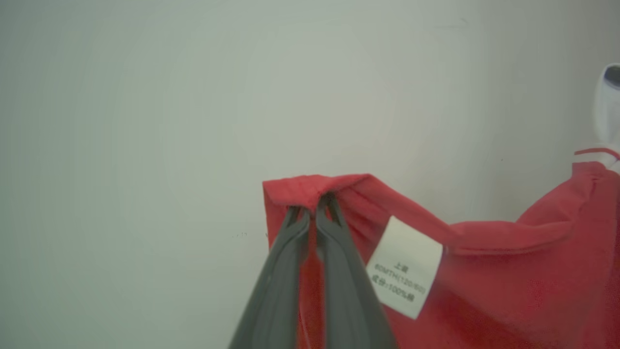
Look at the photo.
Input: How far apart, point to point, are the spot at 280,71 and the spot at 207,156? Answer in millimetres.
Output: 196 mm
Input: So how far away from us is the spot at 280,71 in this picture? Answer in millimetres.
Output: 415 mm
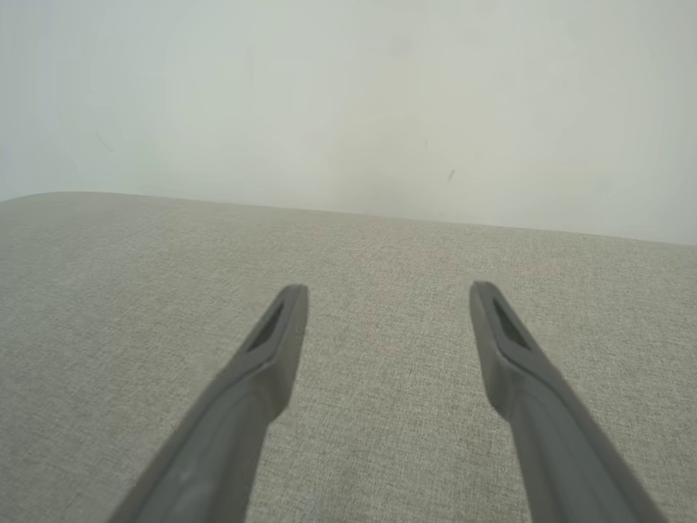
Input: How far apart, point to point, are the spot at 515,179 and the spot at 250,316? Answer in millimetres.
Output: 376 mm
Input: So how far away from us is the spot at 365,196 in this picture? Answer in millimetres.
Output: 574 mm
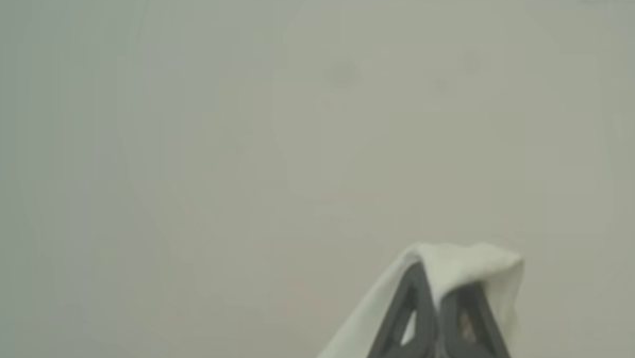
Input: How far apart, point to point, are the spot at 255,277 and the spot at 209,114? Answer in millimetres.
Output: 129 mm
Input: So how far away from us is the spot at 15,180 in this picture? Answer in millimetres.
Output: 514 mm
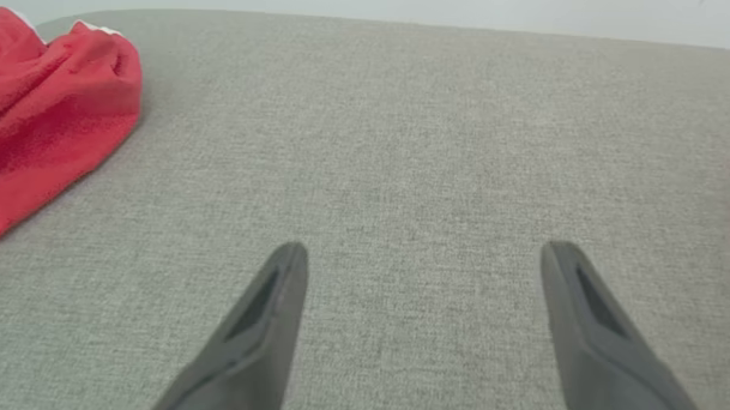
Input: How far apart, point to point, are the spot at 188,175 and the spot at 337,100? Answer in millimetres.
Output: 96 mm
Input: So how far away from us is the spot at 337,100 in this picture? Answer in millimetres.
Output: 329 mm
